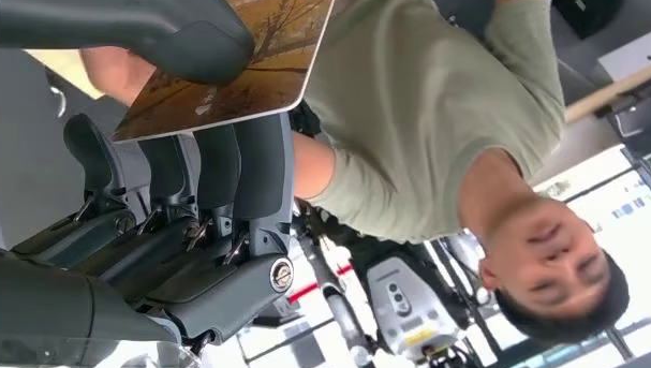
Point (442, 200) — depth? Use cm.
~73 cm

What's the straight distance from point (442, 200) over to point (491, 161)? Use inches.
~3 in

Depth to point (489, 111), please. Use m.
~0.72 m

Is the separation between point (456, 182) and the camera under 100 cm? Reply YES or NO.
YES

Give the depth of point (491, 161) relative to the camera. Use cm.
~70 cm

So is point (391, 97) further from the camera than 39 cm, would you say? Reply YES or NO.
YES

